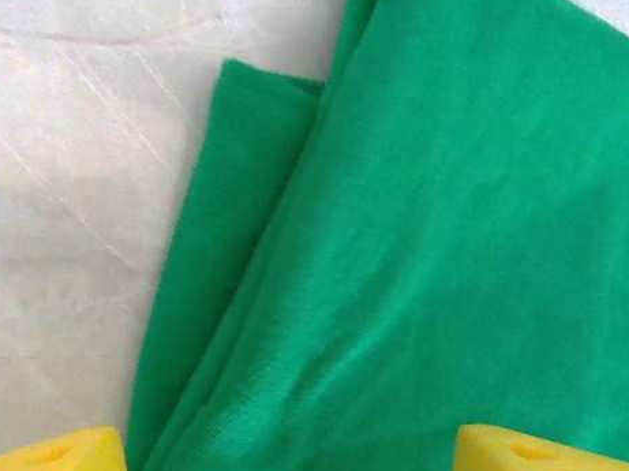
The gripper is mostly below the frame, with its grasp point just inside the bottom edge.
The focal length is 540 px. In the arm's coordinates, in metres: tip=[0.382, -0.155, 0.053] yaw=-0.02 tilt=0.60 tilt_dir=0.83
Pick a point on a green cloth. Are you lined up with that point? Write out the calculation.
Green cloth: at (472, 230)
Going straight down, the gripper lands at: (232, 406)
Gap right in the image ~ 0.071 m
Gap up in the image ~ 0.039 m
Image right, in the arm's axes = (cos(yaw), sin(yaw)) = (cos(-0.02), sin(-0.02)) = (1.000, -0.020)
Image up, in the arm's axes = (-sin(yaw), cos(yaw)) = (0.020, 1.000)
Move = gap right * image right + gap up * image up = 0.071 * (1.000, -0.020) + 0.039 * (0.020, 1.000) = (0.072, 0.038) m
Goal = tip + move = (0.382, -0.155) + (0.072, 0.038) = (0.454, -0.117) m
Length of the move = sqrt(0.072**2 + 0.038**2) = 0.081 m
Lined up (within 0.02 m)? 0.081 >= 0.02, so no
